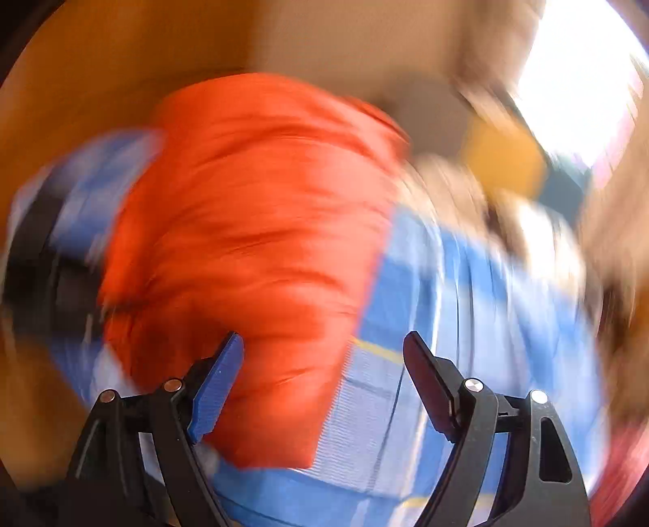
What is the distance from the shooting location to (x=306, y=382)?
0.432 feet

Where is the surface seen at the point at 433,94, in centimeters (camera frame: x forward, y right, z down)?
(75.5, 44.0, -71.9)

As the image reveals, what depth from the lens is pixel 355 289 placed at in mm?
163

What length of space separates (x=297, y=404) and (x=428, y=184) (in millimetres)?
824

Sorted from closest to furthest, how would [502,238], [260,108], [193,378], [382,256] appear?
[193,378], [260,108], [382,256], [502,238]

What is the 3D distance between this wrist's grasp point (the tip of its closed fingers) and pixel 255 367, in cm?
4.3

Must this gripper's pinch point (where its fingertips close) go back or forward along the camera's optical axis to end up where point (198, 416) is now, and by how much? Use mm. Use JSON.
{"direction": "back", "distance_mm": 67}

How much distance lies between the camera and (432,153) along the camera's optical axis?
33.92 inches

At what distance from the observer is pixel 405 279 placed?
1.133ft

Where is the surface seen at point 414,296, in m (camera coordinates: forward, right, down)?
(0.328, 0.123, 0.033)

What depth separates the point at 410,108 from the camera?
805 millimetres

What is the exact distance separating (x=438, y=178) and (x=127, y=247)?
0.87 meters

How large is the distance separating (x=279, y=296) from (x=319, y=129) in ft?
0.42

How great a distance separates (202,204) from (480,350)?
1.183 feet

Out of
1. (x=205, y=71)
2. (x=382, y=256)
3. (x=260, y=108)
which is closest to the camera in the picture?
(x=260, y=108)

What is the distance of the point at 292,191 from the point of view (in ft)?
0.52

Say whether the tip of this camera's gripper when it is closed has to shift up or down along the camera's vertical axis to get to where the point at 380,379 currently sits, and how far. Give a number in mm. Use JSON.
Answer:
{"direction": "down", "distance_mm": 74}

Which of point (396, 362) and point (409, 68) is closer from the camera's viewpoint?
point (396, 362)

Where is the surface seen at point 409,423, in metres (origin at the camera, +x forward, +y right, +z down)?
(0.206, 0.083, 0.149)

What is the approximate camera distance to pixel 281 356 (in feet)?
0.43

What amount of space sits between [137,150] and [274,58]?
114.2 centimetres

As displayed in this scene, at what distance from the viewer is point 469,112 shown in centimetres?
73.9

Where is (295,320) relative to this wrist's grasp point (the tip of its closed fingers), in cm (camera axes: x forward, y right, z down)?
(0.7, -1.7, -1.0)

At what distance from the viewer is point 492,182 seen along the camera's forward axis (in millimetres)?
837

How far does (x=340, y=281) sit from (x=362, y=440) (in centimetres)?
15.4

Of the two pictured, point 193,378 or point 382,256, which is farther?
point 382,256

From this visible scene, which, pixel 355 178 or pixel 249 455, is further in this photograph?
pixel 355 178
